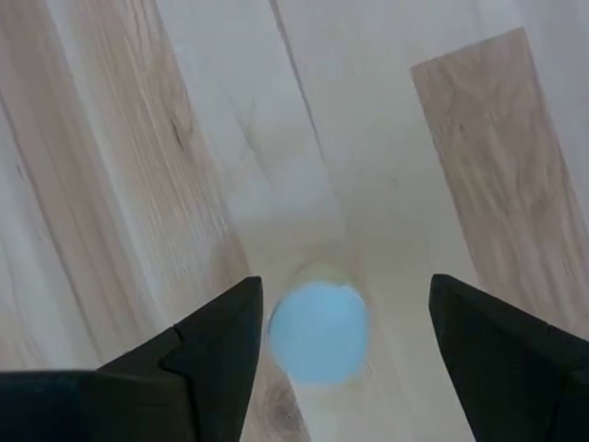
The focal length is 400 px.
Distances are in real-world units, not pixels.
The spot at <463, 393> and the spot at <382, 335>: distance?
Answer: The distance is about 7.7 cm.
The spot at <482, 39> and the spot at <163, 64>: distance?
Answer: The distance is about 12.9 cm.
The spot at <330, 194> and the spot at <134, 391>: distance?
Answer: The distance is about 12.5 cm.
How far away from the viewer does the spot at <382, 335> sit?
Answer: It's 16.3 cm away.
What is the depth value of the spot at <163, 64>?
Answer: I'd estimate 16.6 cm.
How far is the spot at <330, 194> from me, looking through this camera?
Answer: It's about 16.2 cm away.
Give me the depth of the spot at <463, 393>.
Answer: That's 8.6 cm.
